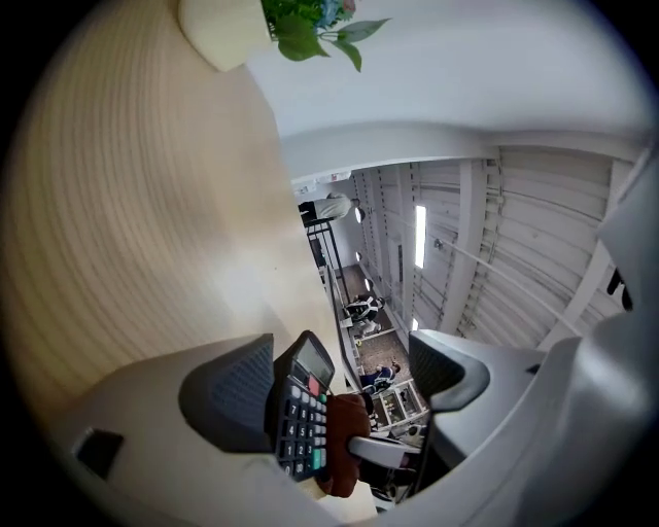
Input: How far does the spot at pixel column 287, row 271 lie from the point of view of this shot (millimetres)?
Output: 281 millimetres
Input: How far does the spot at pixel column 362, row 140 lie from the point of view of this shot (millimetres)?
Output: 936 millimetres
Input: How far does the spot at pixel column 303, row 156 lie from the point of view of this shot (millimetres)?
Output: 937 millimetres
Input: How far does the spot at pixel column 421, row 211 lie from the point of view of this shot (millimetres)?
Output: 2274 millimetres
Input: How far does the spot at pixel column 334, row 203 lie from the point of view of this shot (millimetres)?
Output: 2541 millimetres
